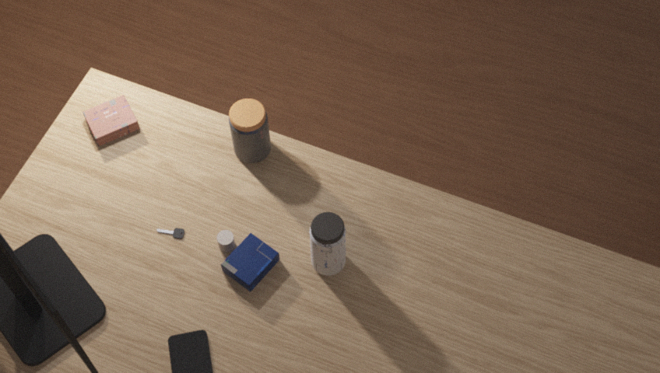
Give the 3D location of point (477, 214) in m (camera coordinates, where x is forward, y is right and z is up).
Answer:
(1.789, 0.279, -0.054)

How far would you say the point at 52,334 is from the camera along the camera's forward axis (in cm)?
166.6

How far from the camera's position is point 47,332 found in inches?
65.68

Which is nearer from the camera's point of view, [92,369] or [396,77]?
[92,369]

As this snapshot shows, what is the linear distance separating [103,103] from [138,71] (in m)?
1.05

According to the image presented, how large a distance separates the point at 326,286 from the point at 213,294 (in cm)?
20.5

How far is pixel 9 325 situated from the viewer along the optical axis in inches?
65.98

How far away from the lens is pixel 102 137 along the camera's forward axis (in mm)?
1858

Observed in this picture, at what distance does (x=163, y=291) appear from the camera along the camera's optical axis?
1.72m

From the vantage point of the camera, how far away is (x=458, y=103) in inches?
112.00

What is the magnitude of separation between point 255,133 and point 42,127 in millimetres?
1282

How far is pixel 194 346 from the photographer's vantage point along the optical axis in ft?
5.43

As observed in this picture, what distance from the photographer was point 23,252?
1749mm

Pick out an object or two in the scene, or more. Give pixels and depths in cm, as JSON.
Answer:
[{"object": "box", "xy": [111, 120], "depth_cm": 187.5}, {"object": "jar", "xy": [250, 130], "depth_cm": 175.3}]

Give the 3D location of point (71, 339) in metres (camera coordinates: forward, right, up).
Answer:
(1.339, -0.366, -0.217)

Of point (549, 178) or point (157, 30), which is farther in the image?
point (157, 30)

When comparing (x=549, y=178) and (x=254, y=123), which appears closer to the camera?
(x=254, y=123)

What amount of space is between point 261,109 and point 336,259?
318 millimetres
